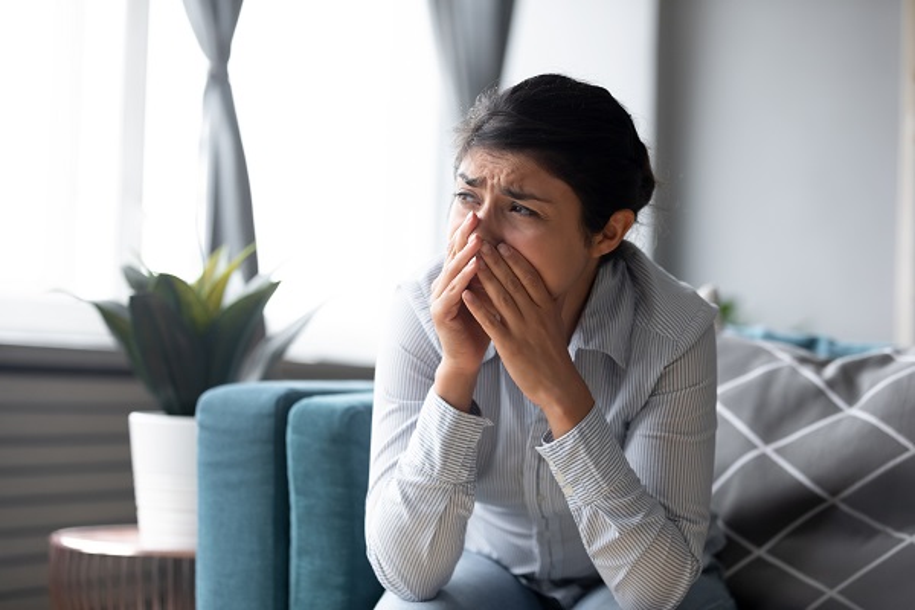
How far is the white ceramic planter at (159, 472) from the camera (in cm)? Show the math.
Edge pixels: (162, 413), (163, 550)
Actual span ≈ 22.7 cm
Apparent span = √((163 - 162)² + (550 - 413)²) = 137 px
Focal length ≈ 1130 px
Depth = focal length × actual span / apparent span = 1130 × 22.7 / 137 = 187.2 cm
